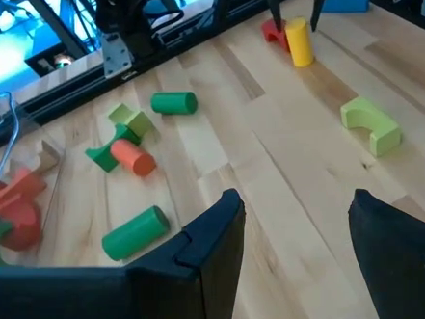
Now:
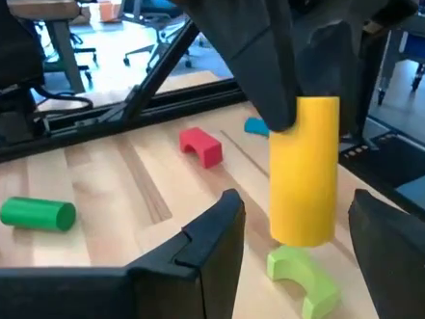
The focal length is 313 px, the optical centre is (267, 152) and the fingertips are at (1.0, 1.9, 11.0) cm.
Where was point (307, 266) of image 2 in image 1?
[373, 112]
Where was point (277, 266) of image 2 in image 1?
[348, 116]
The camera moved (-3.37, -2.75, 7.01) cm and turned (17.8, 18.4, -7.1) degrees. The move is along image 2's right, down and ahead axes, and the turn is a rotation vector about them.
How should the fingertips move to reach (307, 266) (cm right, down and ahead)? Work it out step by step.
Match in image 1: (373, 112)
Lens distortion: small
Corrected for the turn = (373, 112) rotated by (-17.8, -18.4, 7.1) degrees = (267, 217)
Disparity in y = 217 - 266 = -49 px
Pixels from centre = 217 - 152 = 65 px
Depth = (focal length * move down - pixels from centre * move ahead) / disparity = (313 * (-2.75) - 65 * 7.01) / (-49) = (-860.75 - 455.65) / (-49) = -1316.4 / (-49) = 26.9 cm
Right of the camera = (x - centre x) * depth / focal length = (307 - 267) * 26.9 / 313 = 3.4 cm
Down from the camera = (y - centre y) * depth / focal length = (266 - 152) * 26.9 / 313 = 9.8 cm
Offset = (right, down, depth) - fingertips = (3.4, 9.8, 26.9) - (1.0, 1.9, 11.0) = (2.4, 7.9, 15.9) cm
Between the fingers? no
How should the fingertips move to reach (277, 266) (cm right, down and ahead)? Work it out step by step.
Match in image 1: (348, 116)
Lens distortion: small
Corrected for the turn = (348, 116) rotated by (-17.8, -18.4, 7.1) degrees = (243, 218)
Disparity in y = 218 - 266 = -48 px
Pixels from centre = 218 - 152 = 66 px
Depth = (focal length * move down - pixels from centre * move ahead) / disparity = (313 * (-2.75) - 66 * 7.01) / (-48) = (-860.75 - 462.66) / (-48) = -1323.41 / (-48) = 27.6 cm
Right of the camera = (x - centre x) * depth / focal length = (277 - 267) * 27.6 / 313 = 0.9 cm
Down from the camera = (y - centre y) * depth / focal length = (266 - 152) * 27.6 / 313 = 10.1 cm
Offset = (right, down, depth) - fingertips = (0.9, 10.1, 27.6) - (1.0, 1.9, 11.0) = (-0.1, 8.2, 16.6) cm
Between the fingers? no
